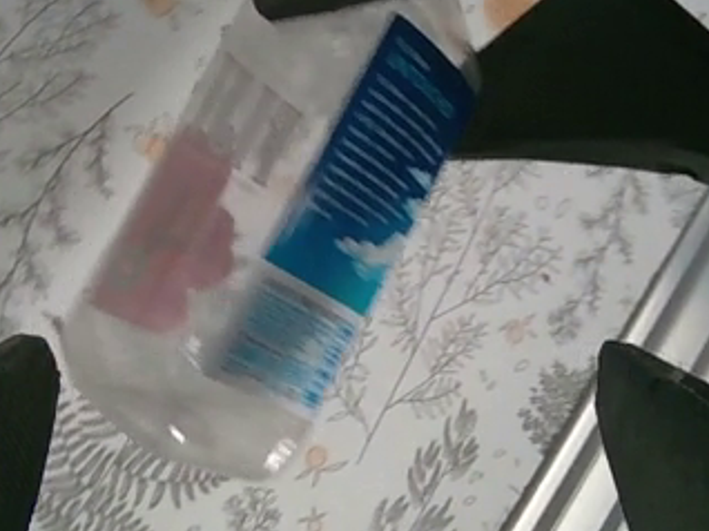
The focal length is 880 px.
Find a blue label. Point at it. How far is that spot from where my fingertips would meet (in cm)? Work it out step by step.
Where the fingertips would meet: pixel (322, 357), depth ≈ 14.9 cm
Blue label: pixel (340, 239), depth ≈ 19.5 cm
Ahead = object depth - fingertip depth = 19.5 - 14.9 = 4.6 cm
Right of the fingertips ≈ 0.4 cm
Down from the fingertips ≈ -2.0 cm
Distance = √(ahead² + right² + down²) = √(4.6² + 0.4² + (-2.0)²) = 5.0 cm
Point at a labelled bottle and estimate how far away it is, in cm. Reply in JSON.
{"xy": [212, 329], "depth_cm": 18.4}
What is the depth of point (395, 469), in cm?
37.2
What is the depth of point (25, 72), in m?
0.340
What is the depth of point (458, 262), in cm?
39.0
